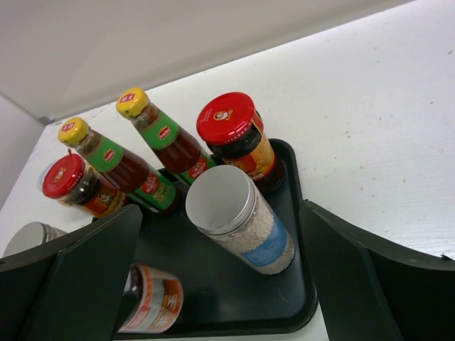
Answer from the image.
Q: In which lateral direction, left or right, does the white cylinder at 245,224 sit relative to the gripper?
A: Right.
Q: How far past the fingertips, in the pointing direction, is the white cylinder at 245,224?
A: 0.027 metres forward.
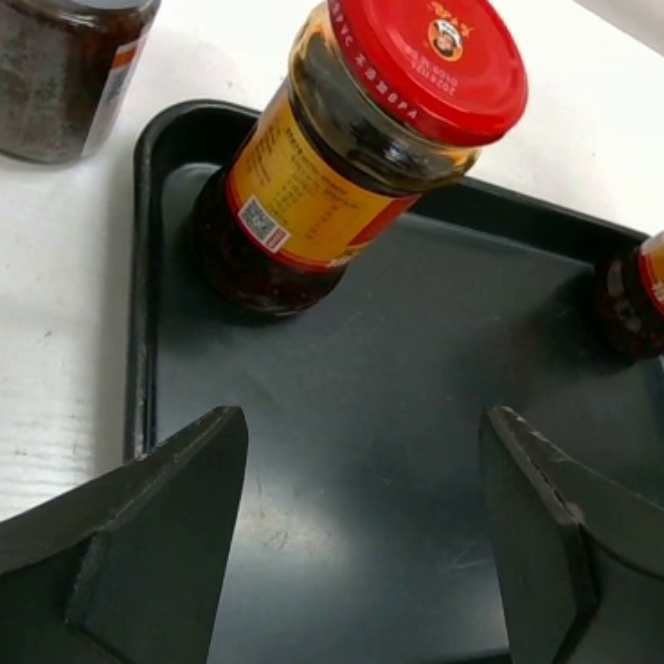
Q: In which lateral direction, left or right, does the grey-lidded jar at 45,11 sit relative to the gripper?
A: Left.
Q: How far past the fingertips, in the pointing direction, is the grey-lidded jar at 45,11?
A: 0.117 metres forward.
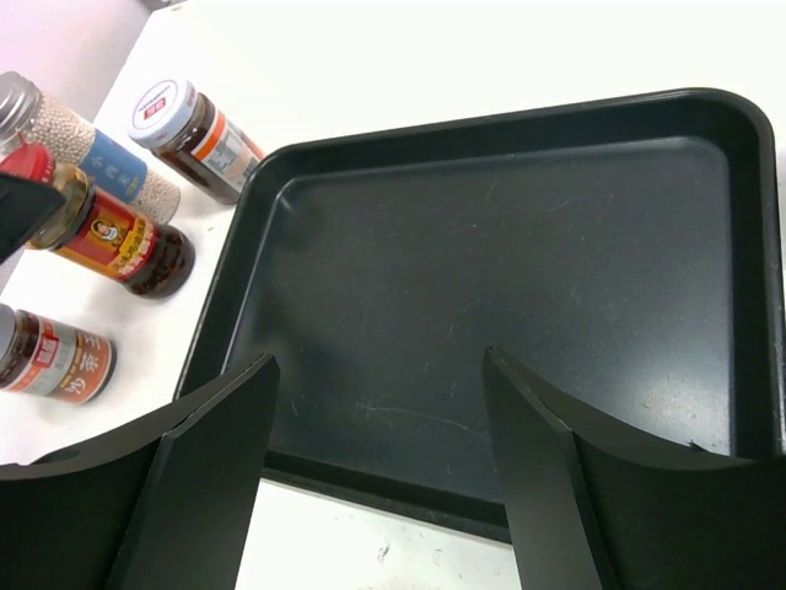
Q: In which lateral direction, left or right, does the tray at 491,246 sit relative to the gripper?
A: Right.
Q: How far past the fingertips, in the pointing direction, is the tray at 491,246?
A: 0.135 metres forward.
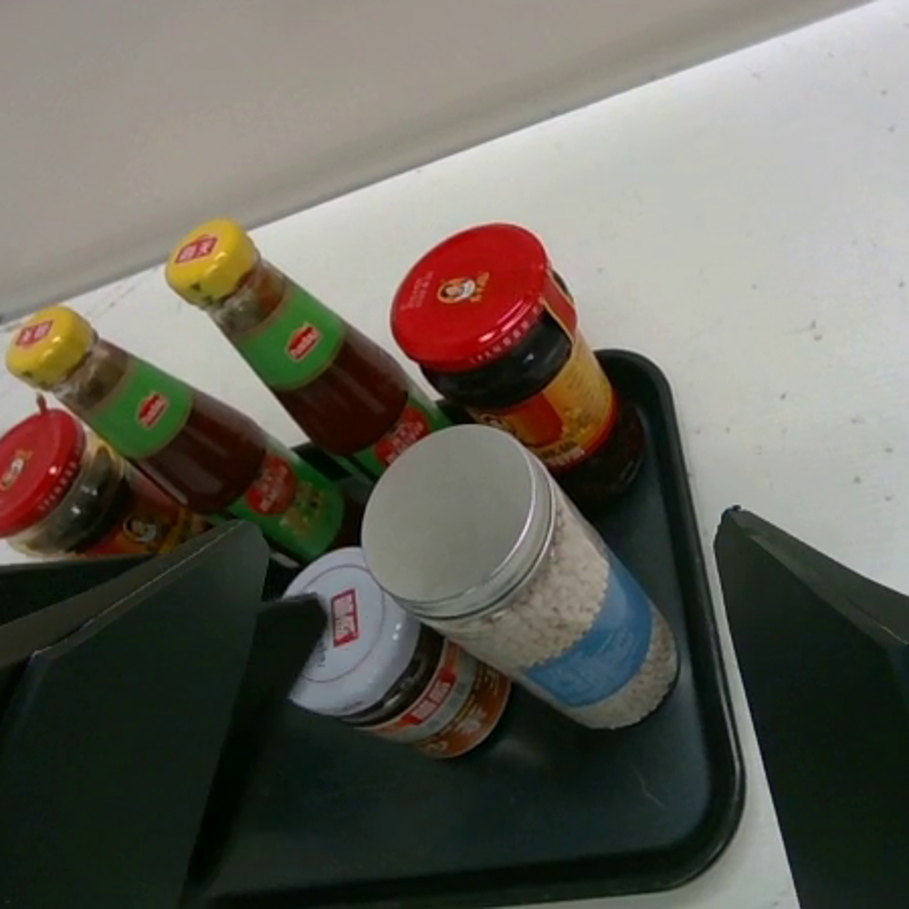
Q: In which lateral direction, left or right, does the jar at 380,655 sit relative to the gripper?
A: Left.
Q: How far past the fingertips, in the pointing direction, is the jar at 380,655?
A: 0.037 metres forward.
